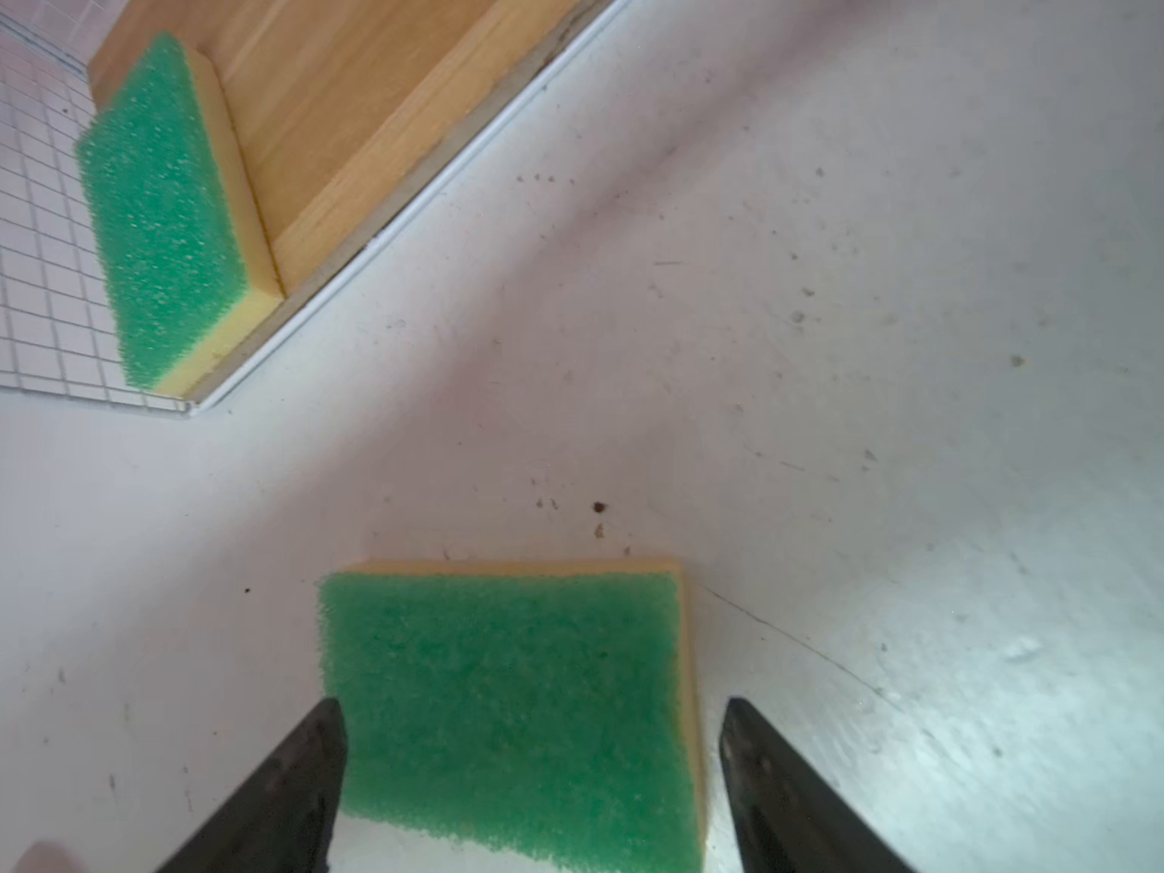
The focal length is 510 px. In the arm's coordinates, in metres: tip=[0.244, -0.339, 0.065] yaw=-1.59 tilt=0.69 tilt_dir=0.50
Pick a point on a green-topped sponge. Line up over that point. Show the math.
Green-topped sponge: pixel (191, 281)
Spot straight below the gripper: (575, 681)
Gap right in the image ≈ -0.136 m
Gap up in the image ≈ 0.113 m
Image right, in the arm's axes = (cos(yaw), sin(yaw)) = (cos(-1.59), sin(-1.59)) = (-0.019, -1.000)
Image up, in the arm's axes = (-sin(yaw), cos(yaw)) = (1.000, -0.019)
Move = gap right · image right + gap up · image up = -0.136 · (-0.019, -1.000) + 0.113 · (1.000, -0.019) = (0.116, 0.134) m
New position = tip + move = (0.244, -0.339) + (0.116, 0.134) = (0.360, -0.205) m
Distance to move = √(0.116² + 0.134²) = 0.177 m
Lined up before moving (within 0.02 m)? 0.177 ≥ 0.02, so no
